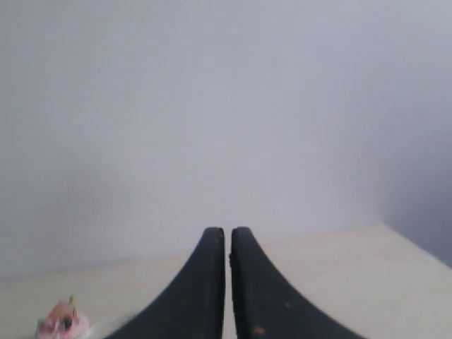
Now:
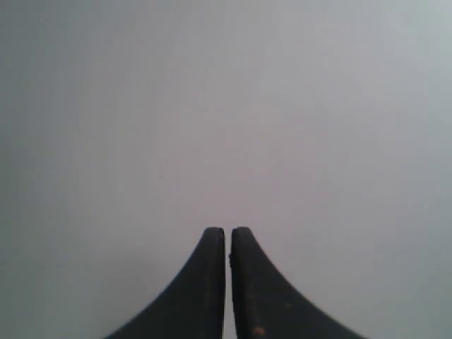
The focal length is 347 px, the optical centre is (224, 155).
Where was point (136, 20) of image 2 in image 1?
out of view
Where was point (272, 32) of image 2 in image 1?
out of view
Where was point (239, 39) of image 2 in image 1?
out of view
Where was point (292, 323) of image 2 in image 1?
on the gripper
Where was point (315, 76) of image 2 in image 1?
out of view
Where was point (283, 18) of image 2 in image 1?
out of view
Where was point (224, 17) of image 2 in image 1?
out of view
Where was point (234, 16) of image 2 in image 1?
out of view
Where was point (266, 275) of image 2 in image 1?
on the gripper
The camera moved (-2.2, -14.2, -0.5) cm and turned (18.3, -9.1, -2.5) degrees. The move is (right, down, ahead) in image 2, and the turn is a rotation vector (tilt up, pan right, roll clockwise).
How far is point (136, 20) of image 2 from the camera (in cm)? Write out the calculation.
Same point in image 1: out of view, so can't triangulate
Depth ≈ 32.7 cm
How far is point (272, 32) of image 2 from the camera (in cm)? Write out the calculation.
Same point in image 1: out of view, so can't triangulate
Depth ≈ 32.9 cm
